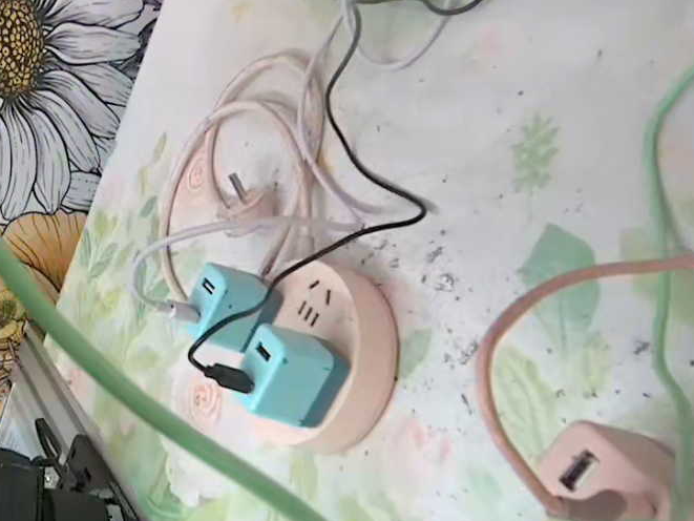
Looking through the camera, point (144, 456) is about 54.5 cm away.
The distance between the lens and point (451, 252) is 40.3 cm.
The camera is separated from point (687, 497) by 24.9 cm.
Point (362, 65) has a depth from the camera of 48.0 cm.
